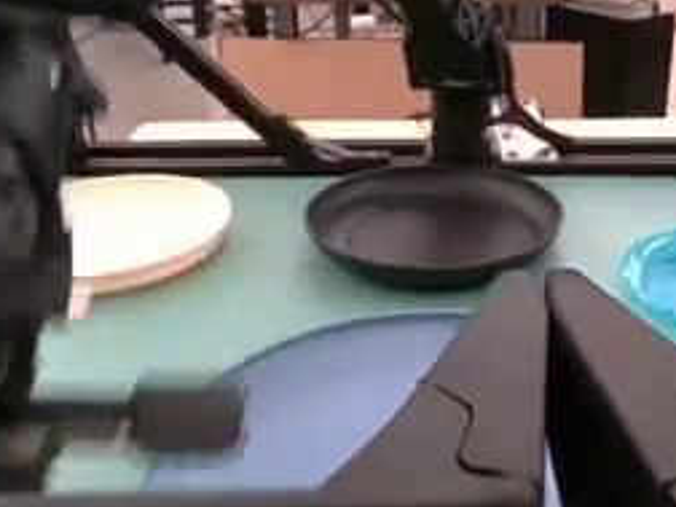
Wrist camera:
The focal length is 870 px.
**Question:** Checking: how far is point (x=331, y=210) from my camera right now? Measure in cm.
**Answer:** From where the picture was taken, point (x=331, y=210) is about 69.9 cm away.

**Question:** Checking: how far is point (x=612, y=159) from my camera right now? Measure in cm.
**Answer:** From where the picture was taken, point (x=612, y=159) is about 77.1 cm away.

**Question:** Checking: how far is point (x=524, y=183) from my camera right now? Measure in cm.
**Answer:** From where the picture was taken, point (x=524, y=183) is about 71.1 cm away.

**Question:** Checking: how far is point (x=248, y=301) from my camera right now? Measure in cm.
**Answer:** From where the picture was taken, point (x=248, y=301) is about 59.9 cm away.

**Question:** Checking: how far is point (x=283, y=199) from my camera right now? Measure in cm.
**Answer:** From where the picture was taken, point (x=283, y=199) is about 75.3 cm away.

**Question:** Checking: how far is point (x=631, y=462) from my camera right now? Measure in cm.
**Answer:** From where the picture was taken, point (x=631, y=462) is about 6.8 cm away.

